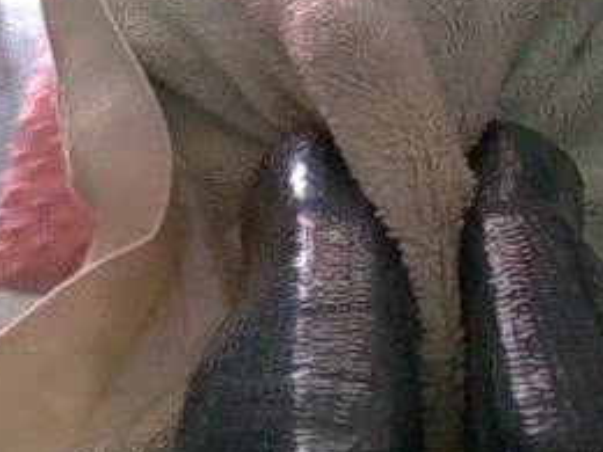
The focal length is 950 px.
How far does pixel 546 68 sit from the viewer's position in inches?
4.16

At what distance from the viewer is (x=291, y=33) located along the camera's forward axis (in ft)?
0.279

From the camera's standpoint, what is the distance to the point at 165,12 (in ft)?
0.337

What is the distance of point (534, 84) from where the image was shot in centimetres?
10.5

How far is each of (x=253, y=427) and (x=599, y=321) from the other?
2.4 centimetres

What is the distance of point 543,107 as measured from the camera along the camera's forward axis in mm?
106

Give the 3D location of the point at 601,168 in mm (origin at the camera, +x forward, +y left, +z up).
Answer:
(107, -34, 7)

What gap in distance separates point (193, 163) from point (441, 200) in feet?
0.116

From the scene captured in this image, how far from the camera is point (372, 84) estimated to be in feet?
0.257

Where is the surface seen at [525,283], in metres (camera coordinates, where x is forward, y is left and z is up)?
(0.067, -0.016, -0.004)

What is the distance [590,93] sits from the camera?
10.7 centimetres

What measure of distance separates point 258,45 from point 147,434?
0.040 m

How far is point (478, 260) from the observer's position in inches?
2.77

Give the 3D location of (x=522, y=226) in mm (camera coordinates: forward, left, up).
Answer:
(71, -17, 0)

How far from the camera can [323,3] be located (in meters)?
0.083

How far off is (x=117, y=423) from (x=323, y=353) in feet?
0.135
